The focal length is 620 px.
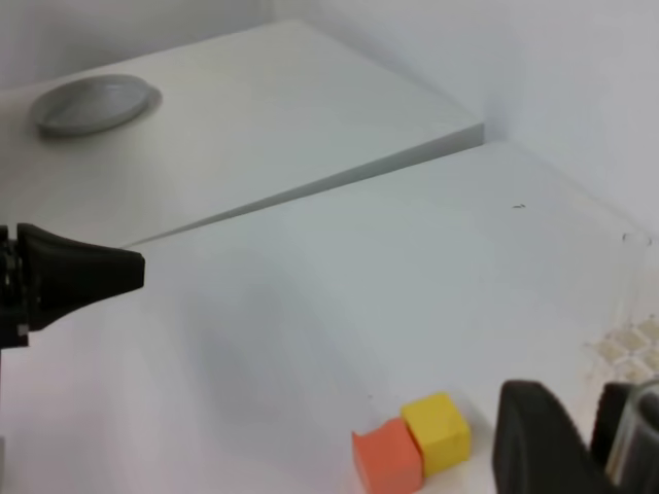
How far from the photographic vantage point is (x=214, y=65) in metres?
1.075

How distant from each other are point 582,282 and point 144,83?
0.745m

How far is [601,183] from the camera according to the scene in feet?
2.158

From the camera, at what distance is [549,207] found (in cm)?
66.0

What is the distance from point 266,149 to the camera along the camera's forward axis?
829 mm

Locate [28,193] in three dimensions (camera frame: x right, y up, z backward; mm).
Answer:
(-361, 89, -786)

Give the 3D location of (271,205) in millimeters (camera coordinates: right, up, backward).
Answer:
(-56, 72, -749)

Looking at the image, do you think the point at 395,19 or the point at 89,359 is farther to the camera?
the point at 395,19

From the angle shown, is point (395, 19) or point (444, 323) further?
point (395, 19)

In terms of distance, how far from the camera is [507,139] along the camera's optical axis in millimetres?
785

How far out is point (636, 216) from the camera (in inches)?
24.61

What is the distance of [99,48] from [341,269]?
2.878 feet

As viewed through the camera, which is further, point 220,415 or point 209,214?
point 209,214

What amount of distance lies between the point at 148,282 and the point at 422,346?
11.03 inches

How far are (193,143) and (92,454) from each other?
0.491 meters

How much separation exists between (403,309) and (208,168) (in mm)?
362

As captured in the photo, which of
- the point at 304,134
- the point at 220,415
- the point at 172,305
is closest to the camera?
the point at 220,415

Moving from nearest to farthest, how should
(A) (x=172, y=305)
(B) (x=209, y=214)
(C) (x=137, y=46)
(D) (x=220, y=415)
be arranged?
(D) (x=220, y=415), (A) (x=172, y=305), (B) (x=209, y=214), (C) (x=137, y=46)

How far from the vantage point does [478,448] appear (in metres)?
0.446

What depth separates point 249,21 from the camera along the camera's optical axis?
1325mm

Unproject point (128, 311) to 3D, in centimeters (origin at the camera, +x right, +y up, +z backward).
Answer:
(-18.1, -4.4, -59.7)

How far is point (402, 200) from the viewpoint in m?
0.698

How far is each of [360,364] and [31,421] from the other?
26.9 centimetres
